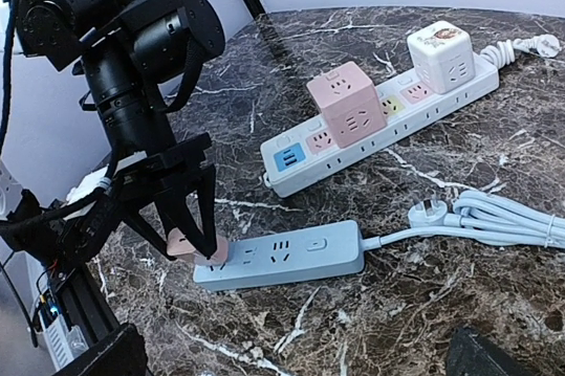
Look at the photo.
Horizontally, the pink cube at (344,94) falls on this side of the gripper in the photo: right
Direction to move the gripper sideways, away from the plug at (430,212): left.
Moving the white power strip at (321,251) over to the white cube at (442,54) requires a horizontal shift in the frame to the right.
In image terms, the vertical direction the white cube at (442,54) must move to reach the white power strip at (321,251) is down.
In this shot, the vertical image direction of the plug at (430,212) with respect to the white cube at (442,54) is down.
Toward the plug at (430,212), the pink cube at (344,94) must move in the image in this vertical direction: down.
